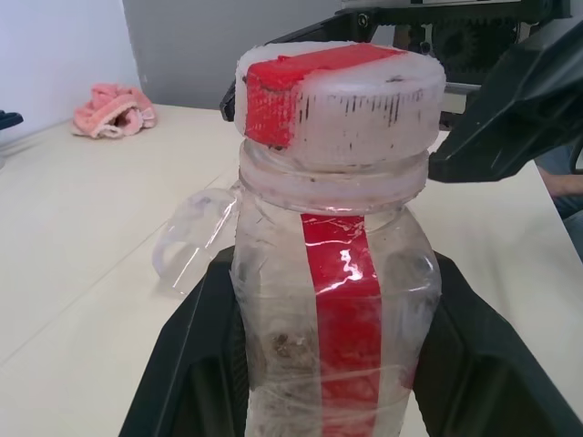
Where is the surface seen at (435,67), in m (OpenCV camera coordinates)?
(0.024, -0.026, 0.060)

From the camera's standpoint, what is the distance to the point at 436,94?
58 millimetres

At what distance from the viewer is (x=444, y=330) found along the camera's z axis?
0.205 ft

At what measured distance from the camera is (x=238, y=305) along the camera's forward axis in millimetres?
67

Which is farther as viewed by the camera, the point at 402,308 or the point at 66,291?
the point at 66,291

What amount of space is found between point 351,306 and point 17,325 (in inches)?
11.79

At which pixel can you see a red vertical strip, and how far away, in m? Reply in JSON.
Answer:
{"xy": [347, 309], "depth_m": 0.061}

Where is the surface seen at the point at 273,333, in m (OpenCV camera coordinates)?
(-0.003, 0.021, 0.065)

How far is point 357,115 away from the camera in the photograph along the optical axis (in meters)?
0.06

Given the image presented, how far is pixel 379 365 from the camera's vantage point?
0.07 meters

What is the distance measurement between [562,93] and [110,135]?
63.5cm

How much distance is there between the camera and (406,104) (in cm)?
5.6

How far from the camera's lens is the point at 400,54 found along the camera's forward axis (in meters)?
0.07

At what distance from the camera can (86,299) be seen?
0.28 meters

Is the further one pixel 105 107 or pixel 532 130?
pixel 105 107

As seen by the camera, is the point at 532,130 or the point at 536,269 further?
the point at 536,269

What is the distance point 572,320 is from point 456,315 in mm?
266

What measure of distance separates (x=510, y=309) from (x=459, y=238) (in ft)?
0.29
